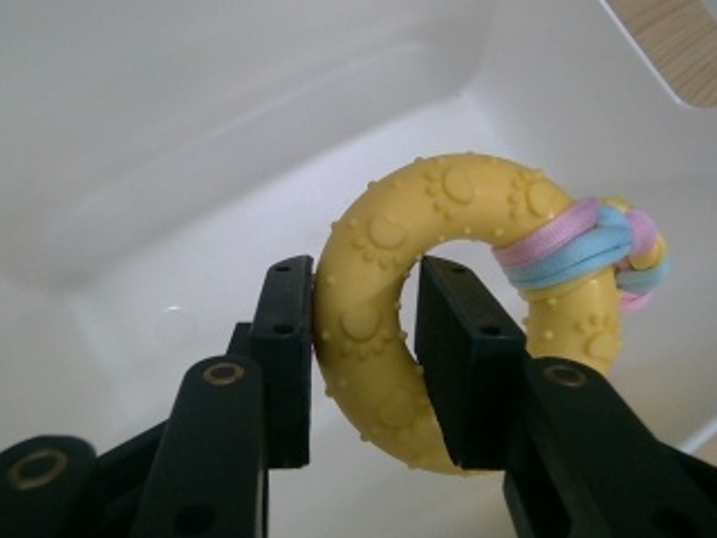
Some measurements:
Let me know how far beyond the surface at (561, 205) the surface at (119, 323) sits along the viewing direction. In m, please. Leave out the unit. 0.122
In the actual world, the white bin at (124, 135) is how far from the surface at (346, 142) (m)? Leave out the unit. 0.106
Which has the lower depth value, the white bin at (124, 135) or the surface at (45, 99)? surface at (45, 99)
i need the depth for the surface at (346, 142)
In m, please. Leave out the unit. 0.249
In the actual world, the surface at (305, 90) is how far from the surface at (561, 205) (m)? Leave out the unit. 0.183
